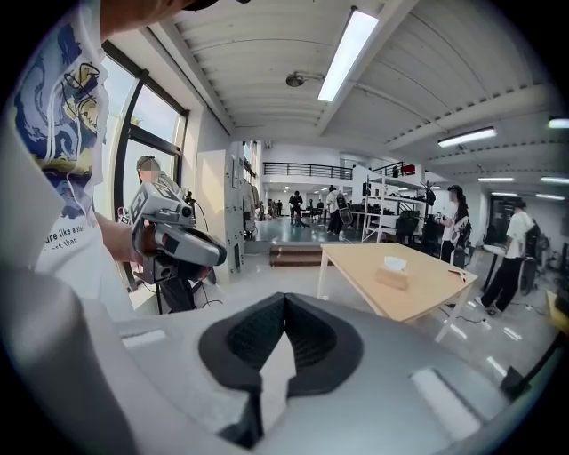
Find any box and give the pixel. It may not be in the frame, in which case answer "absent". x=391, y=275
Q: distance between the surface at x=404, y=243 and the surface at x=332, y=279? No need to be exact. The distance is about 1.6 m.
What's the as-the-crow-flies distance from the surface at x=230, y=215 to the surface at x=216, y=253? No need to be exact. About 1.8 m.
